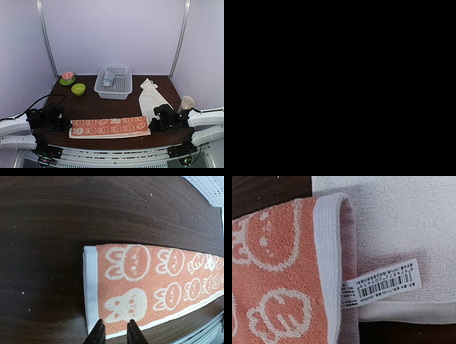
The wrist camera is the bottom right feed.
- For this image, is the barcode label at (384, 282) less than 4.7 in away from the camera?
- yes
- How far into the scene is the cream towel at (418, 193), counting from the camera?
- about 93 mm
